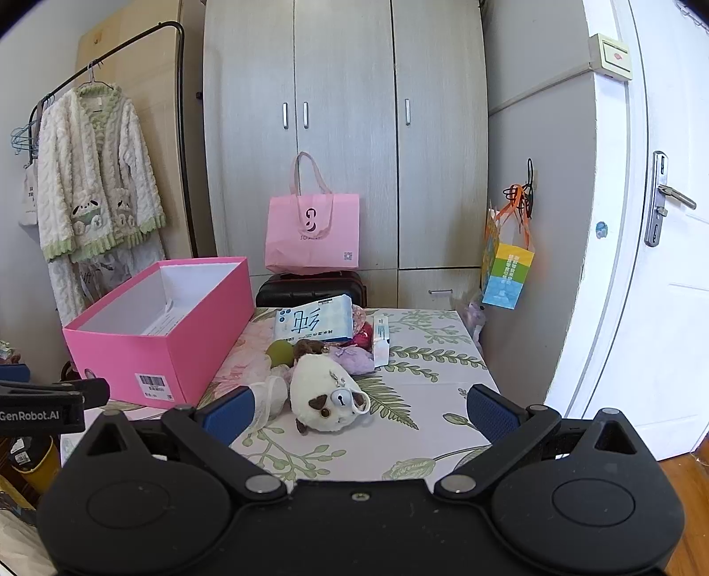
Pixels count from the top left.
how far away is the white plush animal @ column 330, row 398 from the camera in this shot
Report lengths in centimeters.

about 31.9 cm

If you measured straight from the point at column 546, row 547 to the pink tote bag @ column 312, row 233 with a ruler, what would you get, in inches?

about 42.6 in

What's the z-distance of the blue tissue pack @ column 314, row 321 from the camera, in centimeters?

about 46.3 cm

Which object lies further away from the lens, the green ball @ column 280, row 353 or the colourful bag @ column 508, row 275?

the colourful bag

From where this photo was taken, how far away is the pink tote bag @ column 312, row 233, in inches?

about 41.7 in

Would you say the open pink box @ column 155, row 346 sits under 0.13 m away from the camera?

nope

